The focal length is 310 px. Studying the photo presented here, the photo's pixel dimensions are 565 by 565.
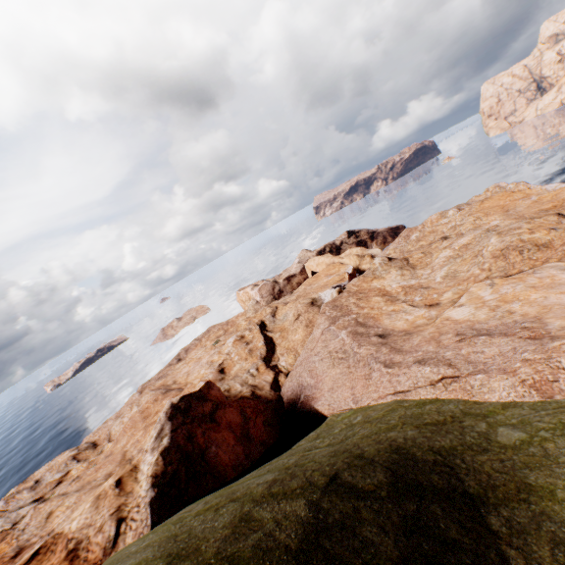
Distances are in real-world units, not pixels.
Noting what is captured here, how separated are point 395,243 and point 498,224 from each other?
26961 mm

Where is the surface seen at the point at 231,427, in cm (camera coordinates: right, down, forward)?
(-400, 1158, 2495)

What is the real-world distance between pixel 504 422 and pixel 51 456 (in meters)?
100

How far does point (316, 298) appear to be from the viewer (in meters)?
47.8

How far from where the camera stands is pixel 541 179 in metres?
75.6

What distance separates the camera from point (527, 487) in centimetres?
1057

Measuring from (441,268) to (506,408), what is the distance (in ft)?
76.5

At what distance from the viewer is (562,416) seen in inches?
538

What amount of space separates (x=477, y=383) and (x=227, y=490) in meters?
15.0

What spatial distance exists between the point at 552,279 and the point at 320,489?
2412cm

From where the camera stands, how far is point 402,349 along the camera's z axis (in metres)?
25.1

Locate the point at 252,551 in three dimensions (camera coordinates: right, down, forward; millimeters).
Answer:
(-752, 6844, 7893)

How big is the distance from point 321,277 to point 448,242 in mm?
28522

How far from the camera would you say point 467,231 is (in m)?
41.7

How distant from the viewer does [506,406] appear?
16119 millimetres

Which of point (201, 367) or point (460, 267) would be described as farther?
point (201, 367)

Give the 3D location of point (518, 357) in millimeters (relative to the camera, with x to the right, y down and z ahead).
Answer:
(13540, 4344, 17688)

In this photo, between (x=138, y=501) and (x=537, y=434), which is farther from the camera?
(x=138, y=501)

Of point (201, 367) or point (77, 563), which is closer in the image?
point (77, 563)

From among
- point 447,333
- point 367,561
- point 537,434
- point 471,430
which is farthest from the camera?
point 447,333

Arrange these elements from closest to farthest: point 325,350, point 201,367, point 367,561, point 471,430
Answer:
point 367,561
point 471,430
point 325,350
point 201,367

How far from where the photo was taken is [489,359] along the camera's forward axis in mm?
18949

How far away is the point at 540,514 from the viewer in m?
9.33
